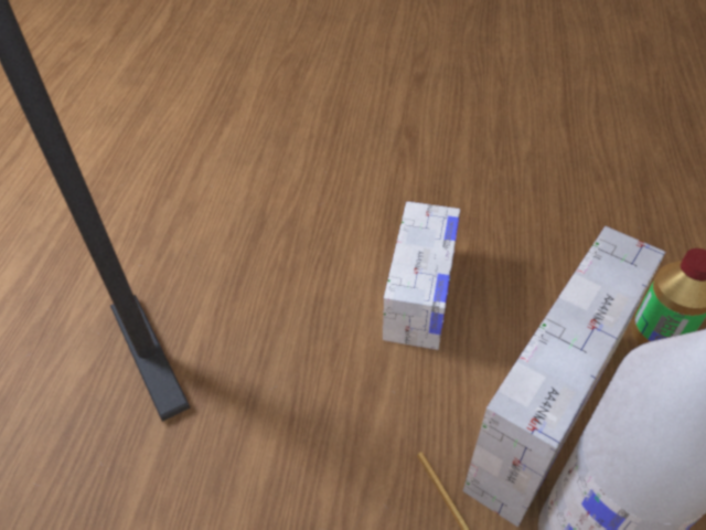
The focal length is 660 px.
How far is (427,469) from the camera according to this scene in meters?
0.606

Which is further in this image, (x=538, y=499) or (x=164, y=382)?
(x=164, y=382)

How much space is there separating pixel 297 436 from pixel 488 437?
0.203 m

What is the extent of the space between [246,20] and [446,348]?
730mm

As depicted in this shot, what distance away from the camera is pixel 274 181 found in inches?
34.26

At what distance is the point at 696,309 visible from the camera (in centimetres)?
62.8

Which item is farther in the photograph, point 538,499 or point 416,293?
point 416,293

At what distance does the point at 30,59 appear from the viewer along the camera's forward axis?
426 millimetres

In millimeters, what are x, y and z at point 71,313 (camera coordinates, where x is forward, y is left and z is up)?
(733, 314, -53)

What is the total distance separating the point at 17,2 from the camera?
1.194m

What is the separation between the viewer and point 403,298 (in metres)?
0.648

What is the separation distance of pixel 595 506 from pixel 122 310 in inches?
16.95

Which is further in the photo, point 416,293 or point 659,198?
point 659,198

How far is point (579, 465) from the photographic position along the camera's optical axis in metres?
0.464

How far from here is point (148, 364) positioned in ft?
2.211

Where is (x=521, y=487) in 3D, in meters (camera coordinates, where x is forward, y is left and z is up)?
(0.527, -0.133, -0.176)
